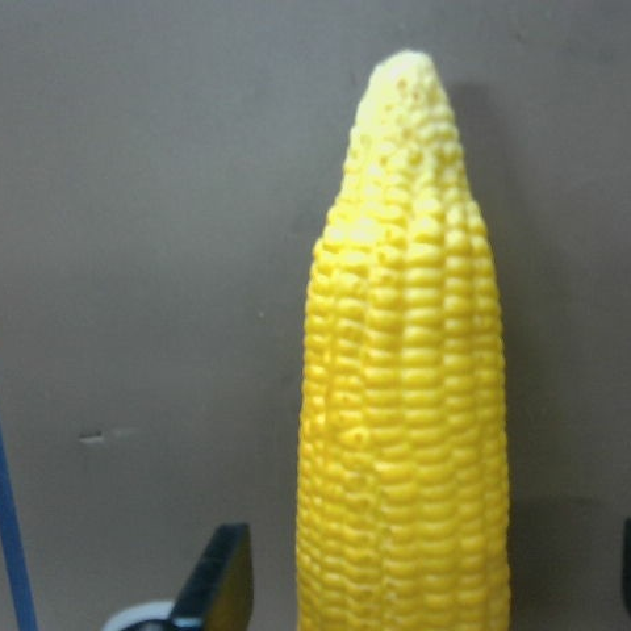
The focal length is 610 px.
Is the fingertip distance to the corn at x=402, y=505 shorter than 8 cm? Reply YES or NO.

YES

